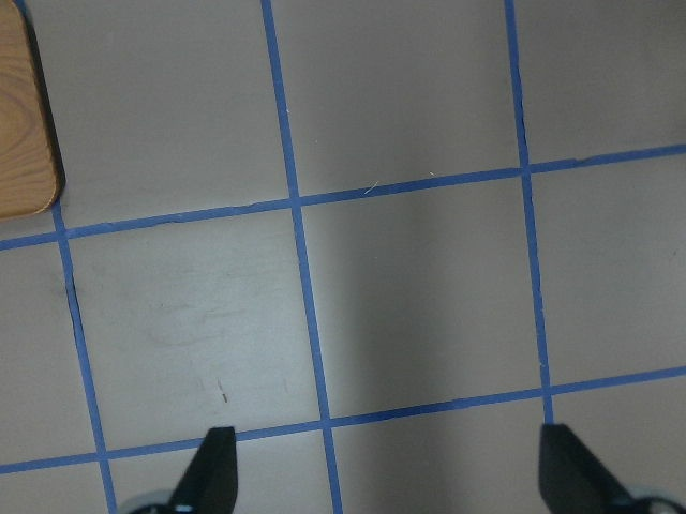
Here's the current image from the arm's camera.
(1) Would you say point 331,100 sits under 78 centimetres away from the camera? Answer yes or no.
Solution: Yes.
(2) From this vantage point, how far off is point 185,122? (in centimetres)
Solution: Roughly 49.9 centimetres.
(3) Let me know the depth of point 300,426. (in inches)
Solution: Roughly 20.9 inches.
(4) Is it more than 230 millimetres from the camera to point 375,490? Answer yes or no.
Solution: Yes.
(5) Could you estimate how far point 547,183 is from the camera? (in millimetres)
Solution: Roughly 515 millimetres.
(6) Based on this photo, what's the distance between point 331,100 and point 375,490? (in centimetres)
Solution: Roughly 41.9 centimetres.
